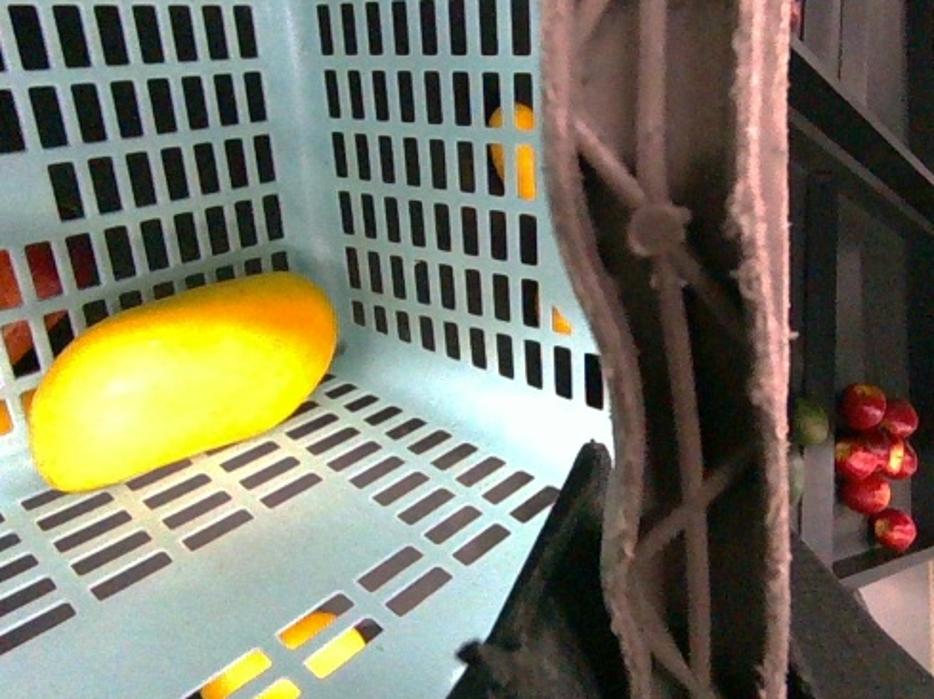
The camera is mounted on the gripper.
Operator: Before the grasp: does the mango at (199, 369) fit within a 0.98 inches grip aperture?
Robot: no
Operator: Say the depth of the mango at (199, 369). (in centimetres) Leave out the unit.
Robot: 27.5
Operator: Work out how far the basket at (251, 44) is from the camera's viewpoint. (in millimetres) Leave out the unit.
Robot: 314
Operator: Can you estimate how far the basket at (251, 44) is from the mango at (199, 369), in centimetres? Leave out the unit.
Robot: 13.7
